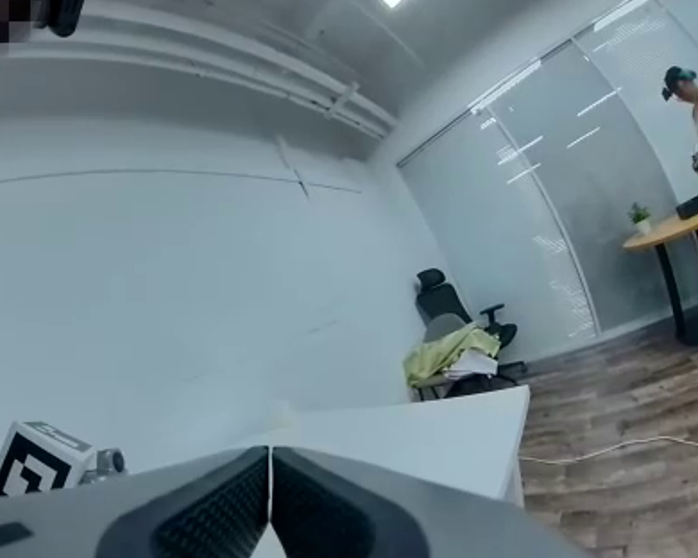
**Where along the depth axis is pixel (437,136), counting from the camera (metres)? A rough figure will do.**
2.44 metres

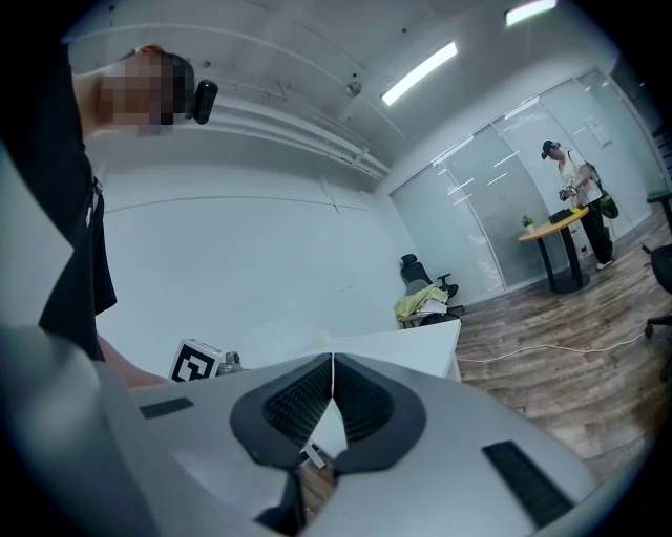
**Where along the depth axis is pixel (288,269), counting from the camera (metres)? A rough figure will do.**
1.22 metres

